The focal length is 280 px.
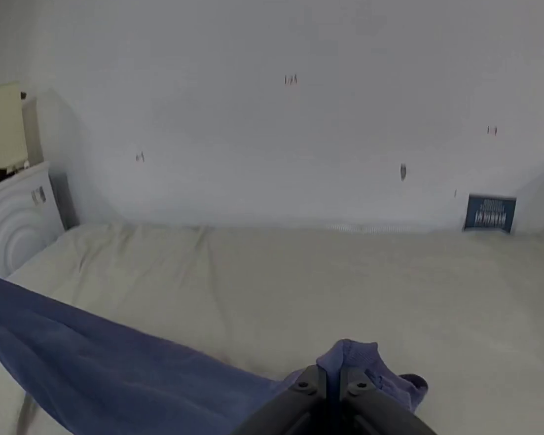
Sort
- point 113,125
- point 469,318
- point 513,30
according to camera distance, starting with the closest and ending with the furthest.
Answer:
point 469,318 → point 513,30 → point 113,125

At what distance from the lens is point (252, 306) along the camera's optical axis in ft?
1.756

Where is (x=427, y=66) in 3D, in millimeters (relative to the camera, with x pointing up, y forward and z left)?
(448, 641, -410)

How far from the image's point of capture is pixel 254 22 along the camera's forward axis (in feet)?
2.473

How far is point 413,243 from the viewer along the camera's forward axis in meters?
0.691

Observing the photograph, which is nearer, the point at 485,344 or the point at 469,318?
the point at 485,344

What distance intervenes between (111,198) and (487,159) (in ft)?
4.915

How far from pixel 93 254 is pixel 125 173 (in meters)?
0.405

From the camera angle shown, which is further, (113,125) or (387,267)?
(113,125)

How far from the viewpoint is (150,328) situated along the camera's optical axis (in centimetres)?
50.4

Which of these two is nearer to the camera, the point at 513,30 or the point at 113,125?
the point at 513,30

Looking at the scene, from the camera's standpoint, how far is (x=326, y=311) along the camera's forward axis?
48.9cm

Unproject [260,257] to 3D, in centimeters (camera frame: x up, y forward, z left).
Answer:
(-10.1, 71.9, 3.2)

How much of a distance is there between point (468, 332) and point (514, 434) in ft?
0.669

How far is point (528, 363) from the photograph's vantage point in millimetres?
258

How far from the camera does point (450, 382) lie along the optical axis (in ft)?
0.943

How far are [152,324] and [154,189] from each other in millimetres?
711

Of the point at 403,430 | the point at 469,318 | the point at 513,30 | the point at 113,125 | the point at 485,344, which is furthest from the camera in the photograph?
the point at 113,125

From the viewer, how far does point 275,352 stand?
41.5cm

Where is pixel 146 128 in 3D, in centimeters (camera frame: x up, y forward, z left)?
(34.5, 101.2, 49.7)

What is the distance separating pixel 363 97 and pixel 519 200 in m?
0.610

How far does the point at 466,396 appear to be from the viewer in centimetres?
25.9

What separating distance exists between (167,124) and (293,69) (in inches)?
19.42
